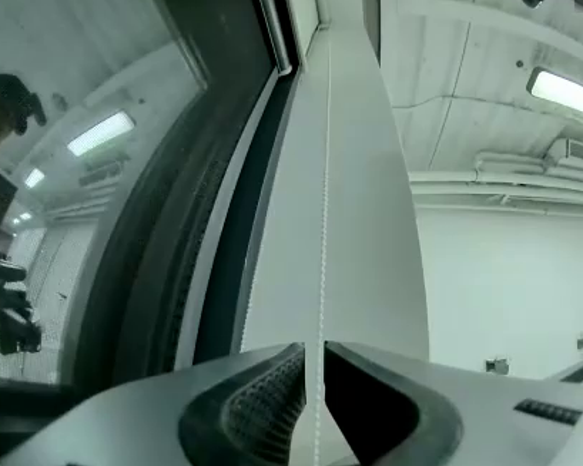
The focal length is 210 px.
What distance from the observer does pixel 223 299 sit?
0.874 feet

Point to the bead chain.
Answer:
(324, 233)

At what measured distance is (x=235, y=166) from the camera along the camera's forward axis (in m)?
0.327

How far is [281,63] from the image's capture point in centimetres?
46.1

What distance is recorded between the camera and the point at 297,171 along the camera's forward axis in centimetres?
38.6

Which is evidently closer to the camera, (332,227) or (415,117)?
(332,227)

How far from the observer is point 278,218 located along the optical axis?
0.347m

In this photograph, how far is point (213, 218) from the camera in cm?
27.8

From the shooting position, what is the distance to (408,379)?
0.059 metres

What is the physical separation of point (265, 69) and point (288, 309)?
0.505 m

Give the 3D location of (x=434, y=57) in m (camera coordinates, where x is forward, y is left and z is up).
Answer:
(1.082, -0.965, 1.273)

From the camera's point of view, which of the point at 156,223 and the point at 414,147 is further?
the point at 414,147

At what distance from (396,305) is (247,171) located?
0.306m

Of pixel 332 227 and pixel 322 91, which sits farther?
pixel 322 91

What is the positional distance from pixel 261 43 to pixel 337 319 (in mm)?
582

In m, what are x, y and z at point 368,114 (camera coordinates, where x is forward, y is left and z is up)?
(0.419, -0.163, 0.262)

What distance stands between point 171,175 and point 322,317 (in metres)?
0.260

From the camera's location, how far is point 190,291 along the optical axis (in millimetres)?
235
